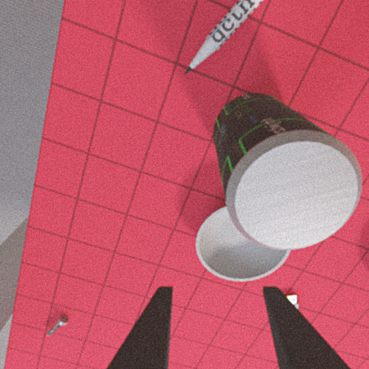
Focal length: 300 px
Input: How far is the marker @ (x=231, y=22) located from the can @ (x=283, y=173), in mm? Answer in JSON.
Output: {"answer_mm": 130}
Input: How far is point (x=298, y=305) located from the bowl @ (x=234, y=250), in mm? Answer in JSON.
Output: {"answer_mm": 111}
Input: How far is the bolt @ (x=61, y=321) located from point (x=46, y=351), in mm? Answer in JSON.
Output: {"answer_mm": 77}
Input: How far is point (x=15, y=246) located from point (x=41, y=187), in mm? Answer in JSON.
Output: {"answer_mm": 336}
